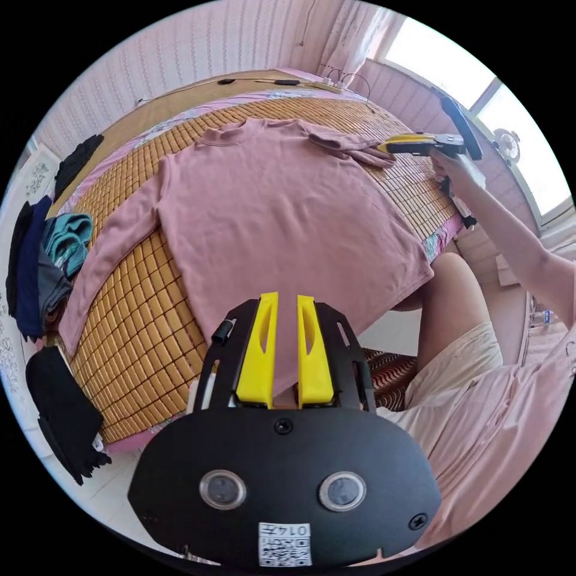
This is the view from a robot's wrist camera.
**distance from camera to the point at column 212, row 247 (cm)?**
Depth: 30.4 cm.

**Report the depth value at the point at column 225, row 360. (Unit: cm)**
7.2 cm, roughly.

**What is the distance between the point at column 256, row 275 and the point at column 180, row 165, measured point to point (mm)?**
Best guess: 433 mm.

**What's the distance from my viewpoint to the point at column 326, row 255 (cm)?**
Its depth is about 32.7 cm.

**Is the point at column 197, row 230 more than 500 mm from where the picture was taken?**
No.

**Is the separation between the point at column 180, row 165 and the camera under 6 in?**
No.

